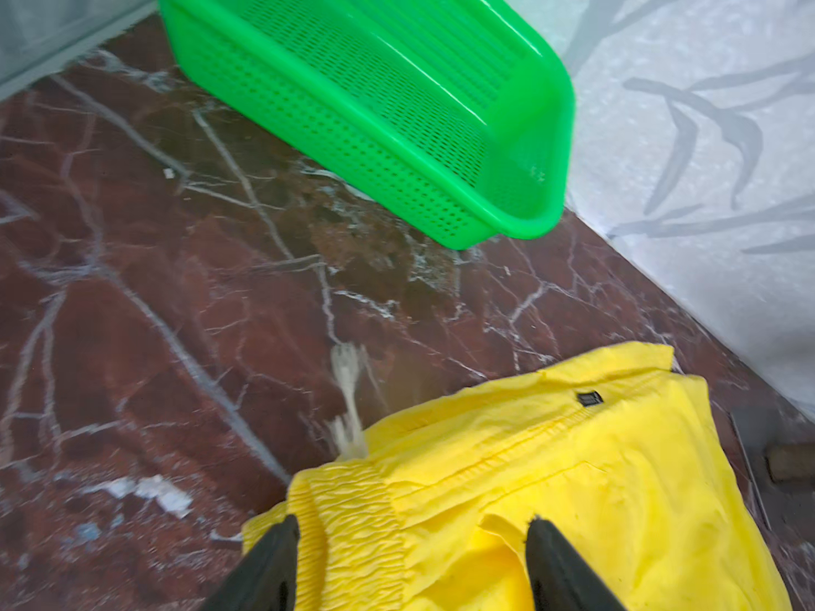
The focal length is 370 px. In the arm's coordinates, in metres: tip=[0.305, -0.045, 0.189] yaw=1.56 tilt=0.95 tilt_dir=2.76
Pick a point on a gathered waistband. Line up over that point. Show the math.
Gathered waistband: at (353, 517)
Where the gripper would land: (312, 518)
Offset right in the picture ≈ 0.021 m
Offset up in the picture ≈ -0.001 m
Picture right, in the arm's axes = (cos(yaw), sin(yaw)) = (cos(1.56), sin(1.56)) = (0.011, 1.000)
Picture up, in the arm's axes = (-sin(yaw), cos(yaw)) = (-1.000, 0.011)
Move = offset right × picture right + offset up × picture up = 0.021 × (0.011, 1.000) + (-0.001) × (-1.000, 0.011) = (0.001, 0.021) m
New position = tip + move = (0.305, -0.045) + (0.001, 0.021) = (0.306, -0.024) m
Length of the move = √(0.001² + 0.021²) = 0.021 m
Already lined up (within 0.02 m)? 0.021 ≥ 0.02, so no
